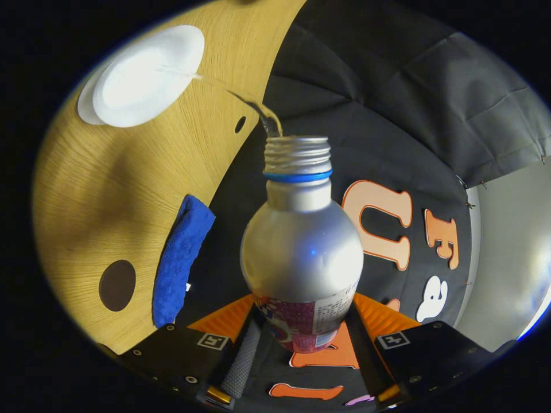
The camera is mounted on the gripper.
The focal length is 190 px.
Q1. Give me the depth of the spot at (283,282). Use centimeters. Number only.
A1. 7.4

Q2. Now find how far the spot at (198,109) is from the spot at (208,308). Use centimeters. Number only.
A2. 51.9

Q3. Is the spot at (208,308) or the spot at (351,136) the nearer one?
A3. spot at (208,308)

